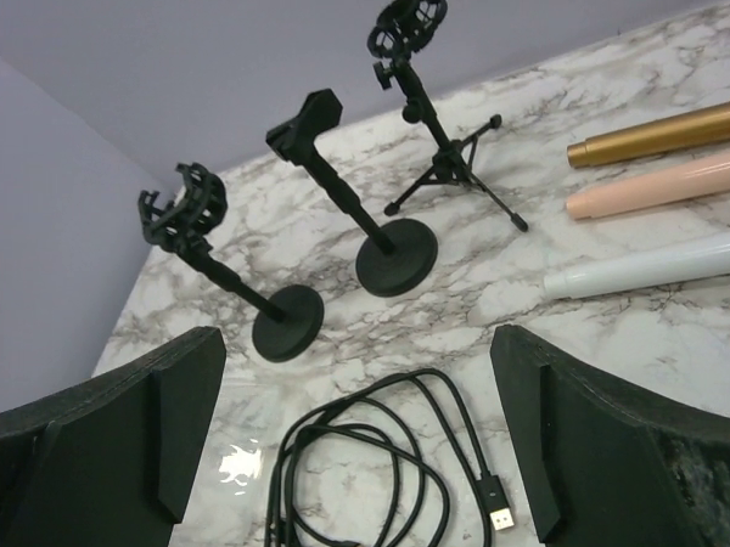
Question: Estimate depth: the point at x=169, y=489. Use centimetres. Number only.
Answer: 11.0

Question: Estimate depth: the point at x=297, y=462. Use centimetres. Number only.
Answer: 50.9

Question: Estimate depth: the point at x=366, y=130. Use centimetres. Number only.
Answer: 79.3

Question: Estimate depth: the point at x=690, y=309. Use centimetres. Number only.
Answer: 39.6

